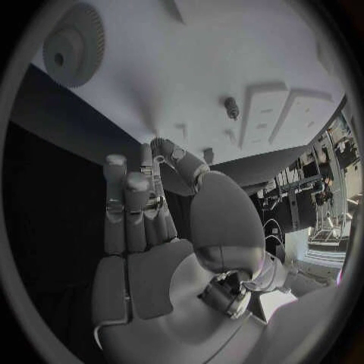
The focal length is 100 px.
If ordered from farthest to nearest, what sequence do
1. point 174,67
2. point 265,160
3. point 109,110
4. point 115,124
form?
point 265,160 → point 115,124 → point 109,110 → point 174,67

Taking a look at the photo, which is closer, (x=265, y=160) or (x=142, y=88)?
(x=142, y=88)

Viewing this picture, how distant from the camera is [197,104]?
4.01 inches

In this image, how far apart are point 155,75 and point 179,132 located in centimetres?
7.7

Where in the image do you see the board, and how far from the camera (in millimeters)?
(190,69), 68 millimeters

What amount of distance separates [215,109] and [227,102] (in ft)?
0.056

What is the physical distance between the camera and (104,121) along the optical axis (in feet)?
0.347

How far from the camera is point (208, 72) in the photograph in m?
0.070

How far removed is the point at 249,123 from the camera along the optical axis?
0.369 feet

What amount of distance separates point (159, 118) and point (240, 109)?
0.341 feet

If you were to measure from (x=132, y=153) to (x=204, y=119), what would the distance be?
14.1 cm

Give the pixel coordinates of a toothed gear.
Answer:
[72,48]

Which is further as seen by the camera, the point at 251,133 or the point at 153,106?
the point at 251,133

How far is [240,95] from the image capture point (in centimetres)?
8.6

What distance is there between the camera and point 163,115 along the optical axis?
4.47 inches

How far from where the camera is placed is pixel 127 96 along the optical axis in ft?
0.273

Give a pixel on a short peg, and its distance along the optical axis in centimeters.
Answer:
[231, 108], 9.0 centimeters

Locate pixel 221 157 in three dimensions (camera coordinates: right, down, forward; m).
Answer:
(0.098, -0.045, 0.220)

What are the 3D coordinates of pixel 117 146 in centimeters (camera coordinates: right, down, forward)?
(-10.9, -5.0, 15.9)

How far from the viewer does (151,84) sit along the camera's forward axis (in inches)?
3.06
